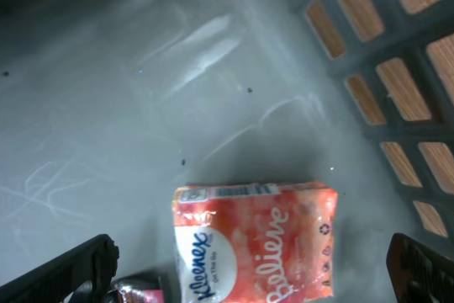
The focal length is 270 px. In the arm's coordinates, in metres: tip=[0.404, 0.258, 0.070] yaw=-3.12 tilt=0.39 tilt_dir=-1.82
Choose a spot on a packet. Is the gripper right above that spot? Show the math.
Packet: pixel (254, 231)
Where the gripper would land: (244, 227)
Gap right in the image ~ 0.004 m
Gap up in the image ~ -0.002 m
Image right, in the arm's axes = (cos(yaw), sin(yaw)) = (cos(-3.12), sin(-3.12)) = (-1.000, -0.022)
Image up, in the arm's axes = (-sin(yaw), cos(yaw)) = (0.022, -1.000)
Move = gap right * image right + gap up * image up = 0.004 * (-1.000, -0.022) + (-0.002) * (0.022, -1.000) = (-0.004, 0.002) m
Goal = tip + move = (0.404, 0.258) + (-0.004, 0.002) = (0.400, 0.260) m
Length of the move = sqrt((-0.004)**2 + 0.002**2) = 0.004 m
Lined up (within 0.02 m)? 0.004 < 0.02, so yes
